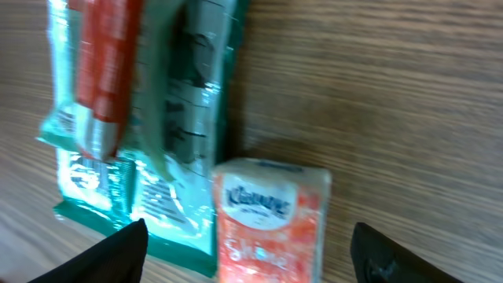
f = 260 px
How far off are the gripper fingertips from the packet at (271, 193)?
Something like 23 millimeters.
